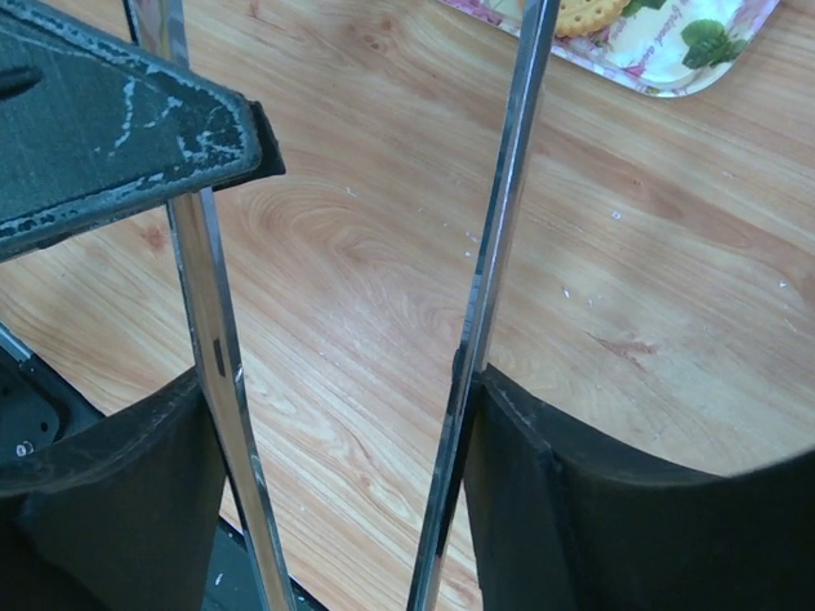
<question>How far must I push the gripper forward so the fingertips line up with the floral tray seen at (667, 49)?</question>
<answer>14.9 cm</answer>
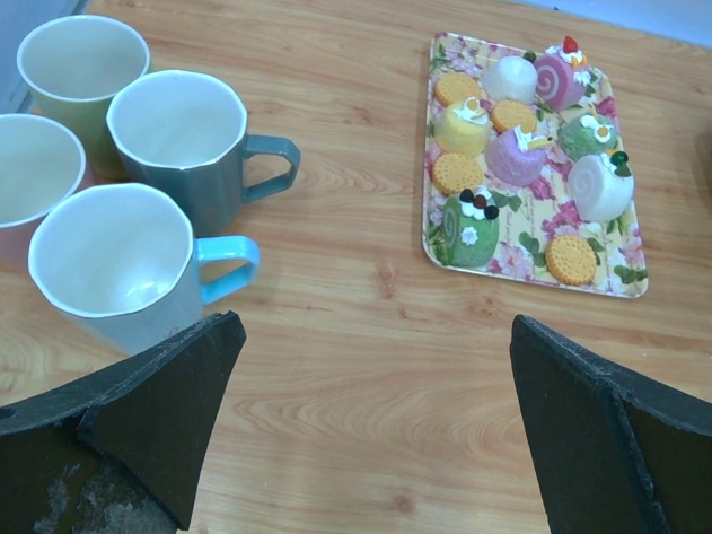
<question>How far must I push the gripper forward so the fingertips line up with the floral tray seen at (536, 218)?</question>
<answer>24.8 cm</answer>
